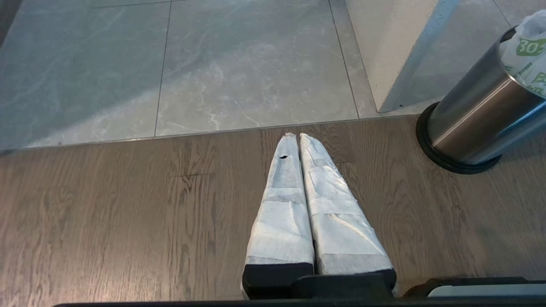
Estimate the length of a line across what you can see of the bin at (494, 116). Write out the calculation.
Physical size: about 18.1 cm
Edge pixels: (460, 80), (519, 142)
Size in the image = sqrt((519 - 460)^2 + (142 - 80)^2) = 86 px
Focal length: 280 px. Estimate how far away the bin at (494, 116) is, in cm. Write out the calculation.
Distance from the camera = focal length * physical size / size in the image = 280 * 18.1 / 86 = 58.9 cm
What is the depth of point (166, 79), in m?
0.906
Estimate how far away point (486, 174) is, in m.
0.741
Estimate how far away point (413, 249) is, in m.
0.667
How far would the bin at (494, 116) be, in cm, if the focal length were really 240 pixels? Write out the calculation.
Distance from the camera = focal length * physical size / size in the image = 240 * 18.1 / 86 = 50.5 cm
